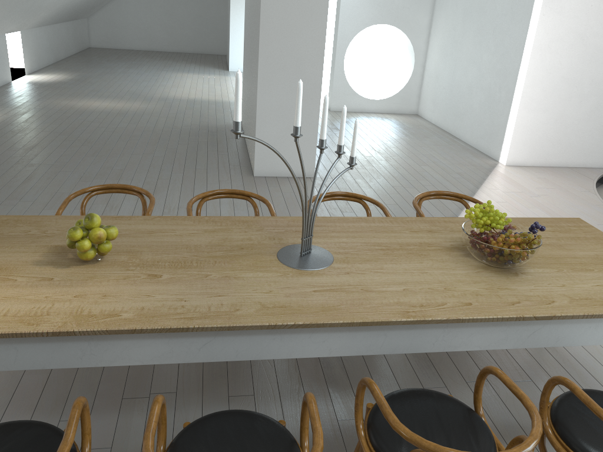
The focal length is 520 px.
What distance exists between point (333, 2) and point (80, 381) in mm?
12099

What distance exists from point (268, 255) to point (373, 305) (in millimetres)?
577

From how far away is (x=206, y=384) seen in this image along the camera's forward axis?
2.74m

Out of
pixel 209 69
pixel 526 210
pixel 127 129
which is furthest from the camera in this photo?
pixel 209 69

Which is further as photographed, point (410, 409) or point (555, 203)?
point (555, 203)

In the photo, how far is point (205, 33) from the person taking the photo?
689 inches

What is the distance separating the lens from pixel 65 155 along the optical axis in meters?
6.21

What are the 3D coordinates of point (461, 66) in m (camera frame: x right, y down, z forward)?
(2.60, -2.33, 8.45)

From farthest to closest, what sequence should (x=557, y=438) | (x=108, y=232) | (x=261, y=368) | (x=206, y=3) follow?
(x=206, y=3) > (x=261, y=368) > (x=108, y=232) > (x=557, y=438)

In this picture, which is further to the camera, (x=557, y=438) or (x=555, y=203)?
(x=555, y=203)

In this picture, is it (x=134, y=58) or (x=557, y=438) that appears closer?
(x=557, y=438)

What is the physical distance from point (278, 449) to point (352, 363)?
128cm

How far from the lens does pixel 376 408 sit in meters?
1.98

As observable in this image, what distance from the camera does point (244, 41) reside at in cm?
775

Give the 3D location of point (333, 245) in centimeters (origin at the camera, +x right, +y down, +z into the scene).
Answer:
(15, 17, 256)

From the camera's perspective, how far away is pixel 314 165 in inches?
238

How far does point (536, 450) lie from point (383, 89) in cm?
1133

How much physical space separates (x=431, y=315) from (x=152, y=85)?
10.4 metres

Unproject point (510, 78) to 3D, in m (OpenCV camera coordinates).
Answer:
(2.84, -1.79, 7.07)

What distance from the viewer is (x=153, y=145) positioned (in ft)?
22.5

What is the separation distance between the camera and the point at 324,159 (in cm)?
681

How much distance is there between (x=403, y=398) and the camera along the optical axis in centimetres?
203

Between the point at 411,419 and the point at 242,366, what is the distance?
1.21 metres
